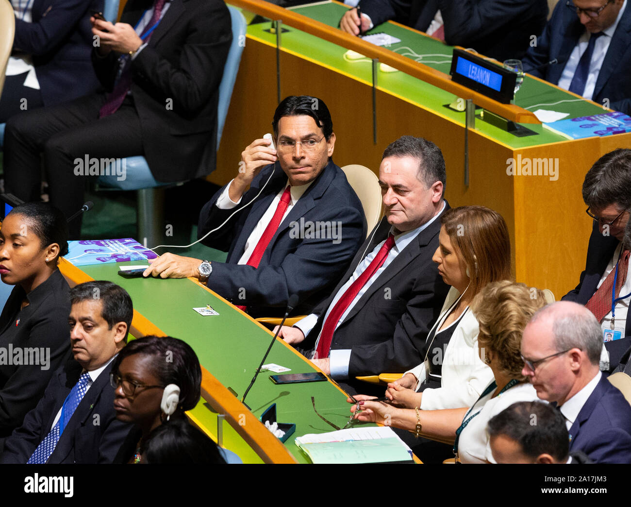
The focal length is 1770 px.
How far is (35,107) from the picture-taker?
914 centimetres

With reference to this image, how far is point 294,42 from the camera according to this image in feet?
28.9

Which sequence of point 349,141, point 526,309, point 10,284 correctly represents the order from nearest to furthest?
1. point 526,309
2. point 10,284
3. point 349,141

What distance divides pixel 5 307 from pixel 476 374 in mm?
1862

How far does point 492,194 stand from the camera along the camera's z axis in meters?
6.80

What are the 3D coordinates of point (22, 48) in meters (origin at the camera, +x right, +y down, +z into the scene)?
(-1.49, -1.04, 9.01)

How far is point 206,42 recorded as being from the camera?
827 cm

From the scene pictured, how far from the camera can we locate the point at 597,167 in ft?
18.4

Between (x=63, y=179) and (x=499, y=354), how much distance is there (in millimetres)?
4501

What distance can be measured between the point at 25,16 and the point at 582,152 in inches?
138

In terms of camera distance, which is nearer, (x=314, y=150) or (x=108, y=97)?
(x=314, y=150)

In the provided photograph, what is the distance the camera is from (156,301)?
5883 millimetres

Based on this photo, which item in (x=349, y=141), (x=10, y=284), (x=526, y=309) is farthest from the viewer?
(x=349, y=141)

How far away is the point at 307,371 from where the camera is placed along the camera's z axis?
512 cm

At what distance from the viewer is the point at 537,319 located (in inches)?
154

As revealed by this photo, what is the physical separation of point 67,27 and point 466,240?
447cm

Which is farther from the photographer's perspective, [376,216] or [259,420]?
[376,216]

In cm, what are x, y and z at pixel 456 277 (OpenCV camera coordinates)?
(41, 7, 514)

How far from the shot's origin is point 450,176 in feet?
23.8

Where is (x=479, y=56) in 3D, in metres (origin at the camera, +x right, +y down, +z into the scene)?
(0.67, -0.81, 7.26)

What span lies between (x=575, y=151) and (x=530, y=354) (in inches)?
118

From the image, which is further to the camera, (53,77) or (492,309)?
(53,77)

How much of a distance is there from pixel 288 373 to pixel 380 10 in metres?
4.46
